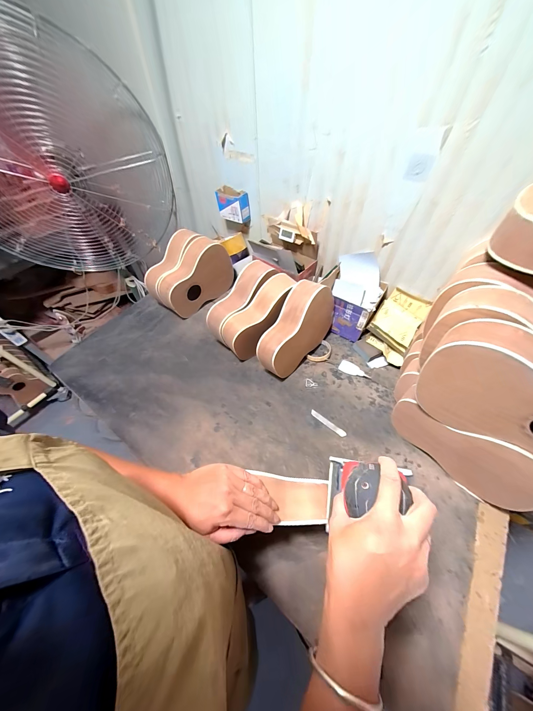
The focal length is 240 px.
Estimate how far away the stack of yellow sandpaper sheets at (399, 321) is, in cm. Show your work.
Endpoints: (419, 297), (389, 347)
Real span ≈ 17.6 cm
Span in pixels = √((419 − 389)² + (347 − 297)²) = 58 px
Depth = focal length × real span ÷ span in pixels = 240 × 17.6 ÷ 58 = 72.8 cm
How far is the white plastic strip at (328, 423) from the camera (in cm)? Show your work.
Endpoints: (310, 412), (345, 436)
Real span ≈ 11.3 cm
Span in pixels = √((345 − 310)² + (436 − 412)²) = 42 px
Depth = focal length × real span ÷ span in pixels = 240 × 11.3 ÷ 42 = 64.6 cm
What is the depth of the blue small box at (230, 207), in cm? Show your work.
Endpoints: (230, 187), (230, 221)
Real span ≈ 12.5 cm
Span in pixels = 221 − 187 = 34 px
Depth = focal length × real span ÷ span in pixels = 240 × 12.5 ÷ 34 = 88.2 cm
